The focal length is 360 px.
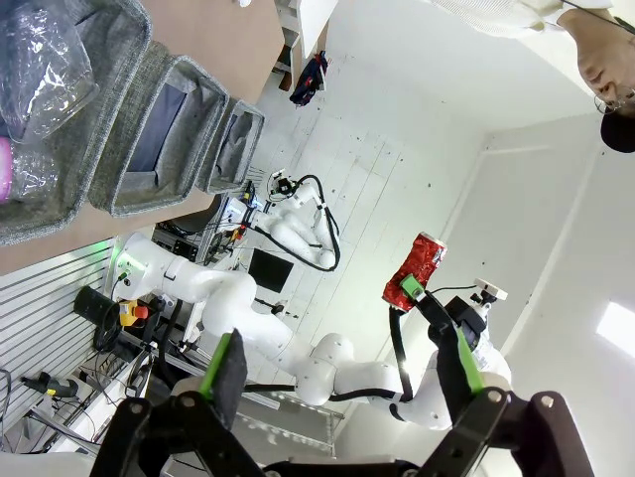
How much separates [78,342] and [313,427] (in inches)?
122.05

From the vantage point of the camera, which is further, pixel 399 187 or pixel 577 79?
pixel 399 187

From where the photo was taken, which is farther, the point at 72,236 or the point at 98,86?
the point at 72,236

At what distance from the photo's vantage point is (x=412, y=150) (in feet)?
12.35

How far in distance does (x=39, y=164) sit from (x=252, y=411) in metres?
3.51

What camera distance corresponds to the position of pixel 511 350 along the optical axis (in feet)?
6.85

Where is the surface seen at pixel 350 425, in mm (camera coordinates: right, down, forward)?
(323, 2002, 3620)

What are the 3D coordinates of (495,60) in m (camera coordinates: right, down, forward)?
(1.264, -1.331, 2.164)

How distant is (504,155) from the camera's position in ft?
10.47

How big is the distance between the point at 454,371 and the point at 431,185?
3.94 meters

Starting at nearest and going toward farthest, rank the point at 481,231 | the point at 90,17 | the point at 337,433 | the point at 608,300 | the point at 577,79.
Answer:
1. the point at 90,17
2. the point at 608,300
3. the point at 577,79
4. the point at 481,231
5. the point at 337,433

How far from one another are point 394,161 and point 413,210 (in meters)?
0.57

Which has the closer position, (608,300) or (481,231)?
(608,300)

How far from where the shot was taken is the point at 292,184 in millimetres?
2081

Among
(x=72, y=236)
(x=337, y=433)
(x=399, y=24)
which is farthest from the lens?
(x=337, y=433)

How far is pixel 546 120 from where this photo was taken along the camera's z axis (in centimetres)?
257.0

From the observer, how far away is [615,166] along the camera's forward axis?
5.415 feet

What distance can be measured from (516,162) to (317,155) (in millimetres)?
2025

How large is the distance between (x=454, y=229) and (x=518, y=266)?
1.40 m

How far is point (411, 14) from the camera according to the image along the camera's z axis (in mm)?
2136

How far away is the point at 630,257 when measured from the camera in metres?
1.38

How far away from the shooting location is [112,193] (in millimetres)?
374

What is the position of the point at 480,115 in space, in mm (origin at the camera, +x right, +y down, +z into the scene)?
(1647, -1323, 3318)
